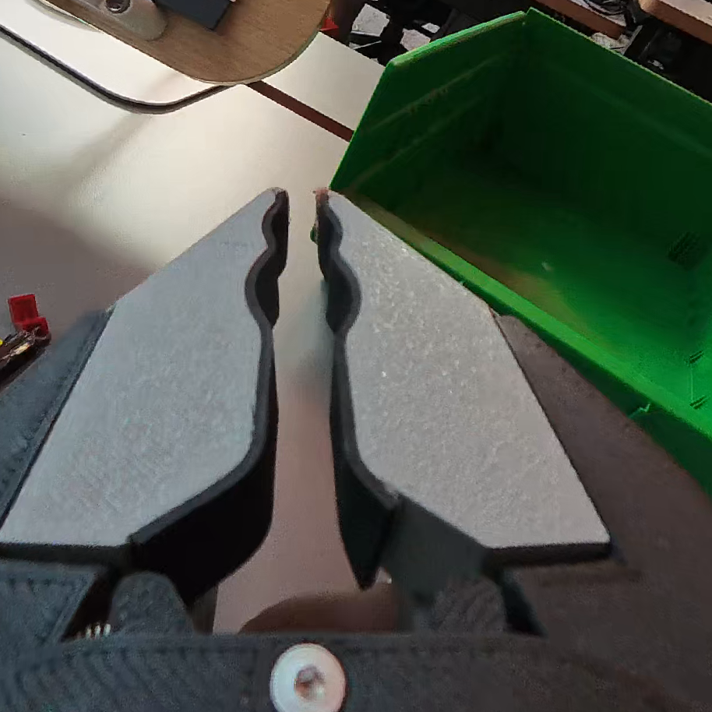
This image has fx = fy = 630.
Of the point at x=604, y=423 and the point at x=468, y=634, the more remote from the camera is the point at x=604, y=423.
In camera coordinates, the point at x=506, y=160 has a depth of 478mm.
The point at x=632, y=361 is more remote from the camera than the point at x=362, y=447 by 274mm.
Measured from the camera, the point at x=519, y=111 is 457mm away.
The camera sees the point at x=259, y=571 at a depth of 187mm.
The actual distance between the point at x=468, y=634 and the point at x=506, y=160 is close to 466mm.
